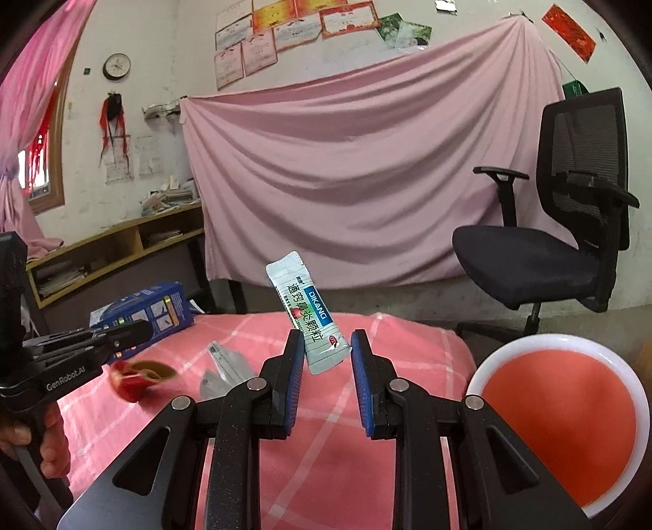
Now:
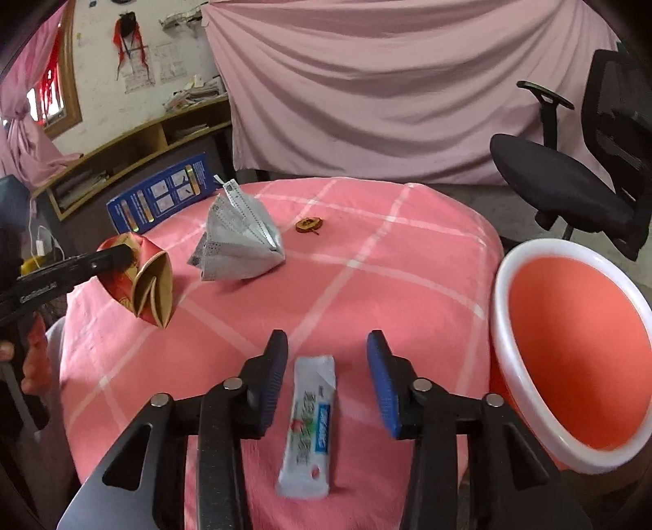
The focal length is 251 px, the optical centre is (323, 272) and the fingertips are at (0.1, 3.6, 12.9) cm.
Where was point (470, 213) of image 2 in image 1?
[437, 337]
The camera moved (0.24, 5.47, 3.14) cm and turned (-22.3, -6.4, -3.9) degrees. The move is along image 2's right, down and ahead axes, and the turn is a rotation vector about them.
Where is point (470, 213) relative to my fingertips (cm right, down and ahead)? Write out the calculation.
Same point in image 1: (437, 337)
Lens distortion: too large to triangulate
Depth by eye ≈ 27.8 cm
Right of the camera ≈ 19.0 cm
Down from the camera ≈ -7.6 cm
From the fingertips = (right, down, depth) - fingertips = (19.0, -7.6, 27.8) - (0.1, 3.6, 12.9) = (18.9, -11.2, 14.9) cm
Between the fingers? no
